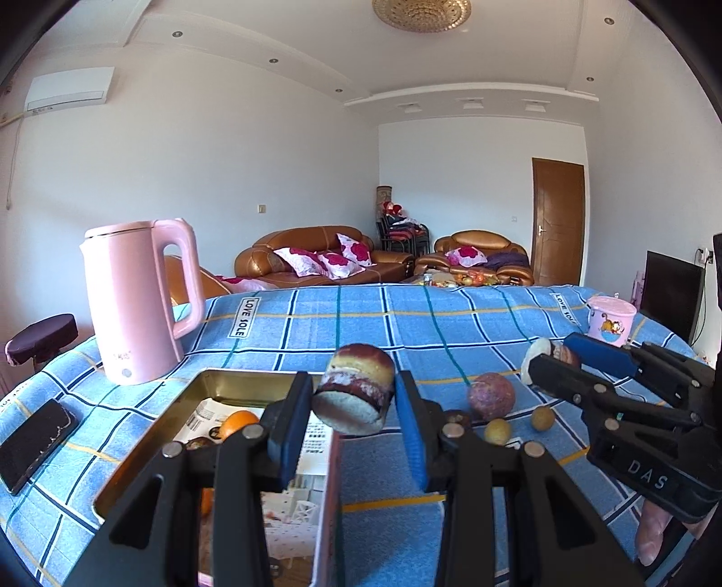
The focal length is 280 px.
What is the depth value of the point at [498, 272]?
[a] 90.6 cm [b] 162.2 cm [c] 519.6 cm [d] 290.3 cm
d
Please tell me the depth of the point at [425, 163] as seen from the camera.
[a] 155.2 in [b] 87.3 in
a
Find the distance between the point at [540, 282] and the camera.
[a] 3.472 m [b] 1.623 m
a
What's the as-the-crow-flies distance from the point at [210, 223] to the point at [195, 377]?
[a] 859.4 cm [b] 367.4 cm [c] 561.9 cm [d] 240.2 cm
d
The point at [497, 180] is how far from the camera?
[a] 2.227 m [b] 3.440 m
b
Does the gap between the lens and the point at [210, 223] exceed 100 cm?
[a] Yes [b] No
a
